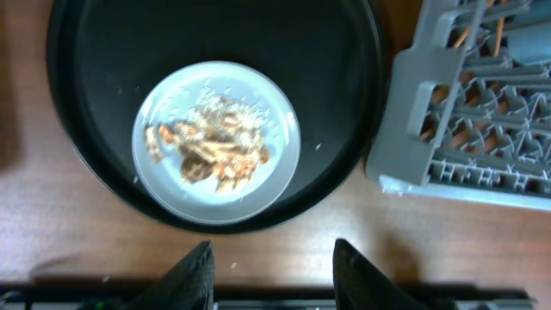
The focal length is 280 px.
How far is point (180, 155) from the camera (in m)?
0.32
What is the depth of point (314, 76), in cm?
33.9
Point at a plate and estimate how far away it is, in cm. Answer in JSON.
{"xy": [226, 78], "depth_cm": 31.4}
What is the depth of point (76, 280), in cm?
34.8
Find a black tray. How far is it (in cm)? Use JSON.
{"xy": [123, 41], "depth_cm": 29.2}
